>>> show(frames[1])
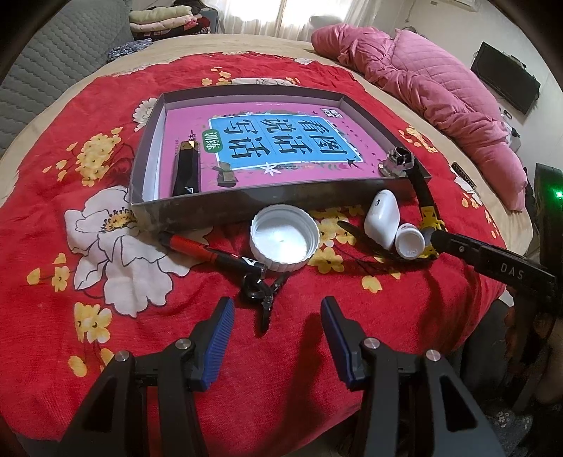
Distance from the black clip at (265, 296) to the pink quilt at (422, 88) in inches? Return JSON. {"value_in": 34.2}
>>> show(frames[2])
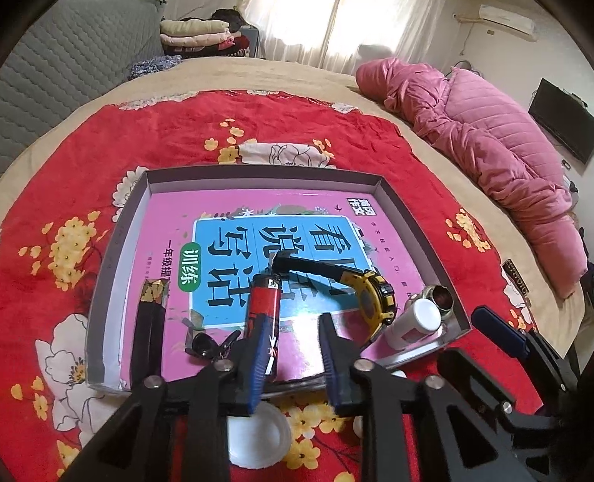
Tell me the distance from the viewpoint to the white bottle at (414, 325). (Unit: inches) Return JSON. {"value_in": 5.6}
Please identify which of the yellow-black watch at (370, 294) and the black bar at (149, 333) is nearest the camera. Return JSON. {"value": "black bar"}
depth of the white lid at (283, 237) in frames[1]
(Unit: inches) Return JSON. {"value_in": 6.2}
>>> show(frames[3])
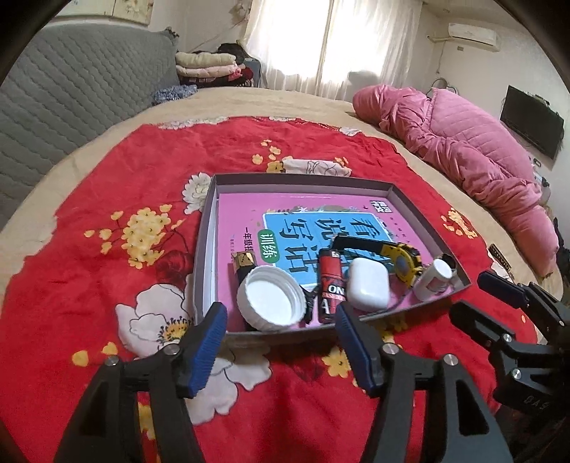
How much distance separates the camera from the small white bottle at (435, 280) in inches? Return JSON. {"value_in": 7.2}
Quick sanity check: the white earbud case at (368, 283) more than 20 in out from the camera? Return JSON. {"value": false}
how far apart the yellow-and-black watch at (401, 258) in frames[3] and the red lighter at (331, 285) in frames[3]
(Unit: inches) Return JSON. {"value_in": 3.5}
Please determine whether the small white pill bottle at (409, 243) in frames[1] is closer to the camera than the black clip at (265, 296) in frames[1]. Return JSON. {"value": false}
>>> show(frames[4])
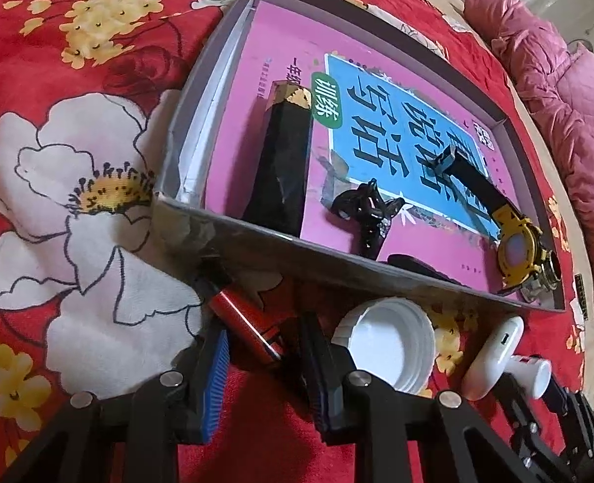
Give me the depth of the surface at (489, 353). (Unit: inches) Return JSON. {"value_in": 5.5}
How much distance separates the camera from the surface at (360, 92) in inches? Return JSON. {"value_in": 7.2}
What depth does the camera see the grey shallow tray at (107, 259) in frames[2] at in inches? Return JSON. {"value_in": 5.6}
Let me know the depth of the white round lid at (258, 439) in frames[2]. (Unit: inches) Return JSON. {"value_in": 4.3}
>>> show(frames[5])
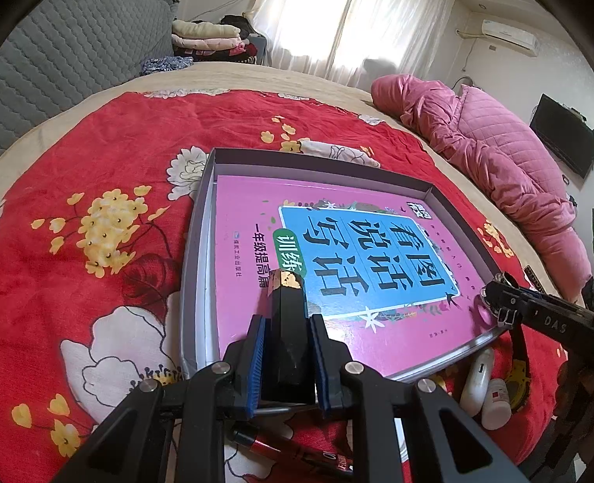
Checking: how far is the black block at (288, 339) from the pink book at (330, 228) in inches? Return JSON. {"value_in": 5.1}
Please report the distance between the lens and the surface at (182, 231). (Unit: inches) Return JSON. {"value_in": 6.6}
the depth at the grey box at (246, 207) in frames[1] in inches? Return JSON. {"value_in": 6.0}
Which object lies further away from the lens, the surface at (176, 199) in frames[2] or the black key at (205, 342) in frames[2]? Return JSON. {"value": "surface at (176, 199) in frames[2]"}
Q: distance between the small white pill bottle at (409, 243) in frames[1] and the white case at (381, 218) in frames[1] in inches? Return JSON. {"value_in": 1.2}
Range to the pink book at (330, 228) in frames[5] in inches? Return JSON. {"value_in": 8.4}
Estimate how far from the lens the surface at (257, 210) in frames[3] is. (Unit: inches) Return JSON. {"value_in": 11.0}
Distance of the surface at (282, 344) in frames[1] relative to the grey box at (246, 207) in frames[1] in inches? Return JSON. {"value_in": 3.8}
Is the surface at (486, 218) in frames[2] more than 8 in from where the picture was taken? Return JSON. {"value": true}
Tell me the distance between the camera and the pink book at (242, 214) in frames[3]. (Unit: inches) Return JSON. {"value_in": 10.7}
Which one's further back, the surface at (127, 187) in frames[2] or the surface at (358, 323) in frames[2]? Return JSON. {"value": "surface at (127, 187) in frames[2]"}
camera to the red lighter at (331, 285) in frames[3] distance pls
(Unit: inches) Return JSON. {"value_in": 7.8}
